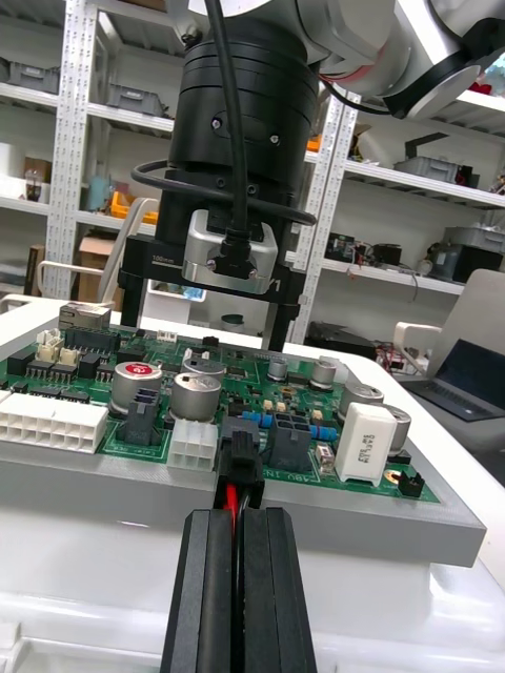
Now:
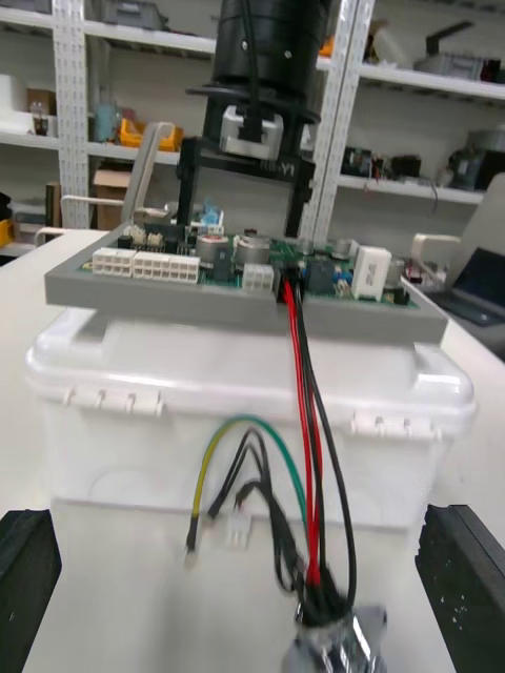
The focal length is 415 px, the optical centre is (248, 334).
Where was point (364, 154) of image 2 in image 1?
[347, 240]
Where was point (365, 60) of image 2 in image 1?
[350, 157]
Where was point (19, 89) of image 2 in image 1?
[17, 157]
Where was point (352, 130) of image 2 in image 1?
[337, 218]
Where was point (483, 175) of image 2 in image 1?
[461, 268]
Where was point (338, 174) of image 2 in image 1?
[322, 257]
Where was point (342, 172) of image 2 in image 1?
[326, 256]
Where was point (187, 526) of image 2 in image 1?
out of view
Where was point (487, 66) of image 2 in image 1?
[461, 171]
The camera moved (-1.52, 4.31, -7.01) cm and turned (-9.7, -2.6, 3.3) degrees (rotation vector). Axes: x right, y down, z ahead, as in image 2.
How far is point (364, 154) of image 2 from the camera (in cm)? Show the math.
In image 1: (347, 240)
Lens distortion: small
Corrected for the turn = (347, 240) rotated by (9.7, 2.6, -3.3) degrees = (365, 154)
Disparity in x = 365 - 364 = 1 px, too small to triangulate
Depth: about 237.0 cm
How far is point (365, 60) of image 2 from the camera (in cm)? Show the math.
In image 1: (350, 157)
Lens distortion: too large to triangulate
Depth: about 229.5 cm
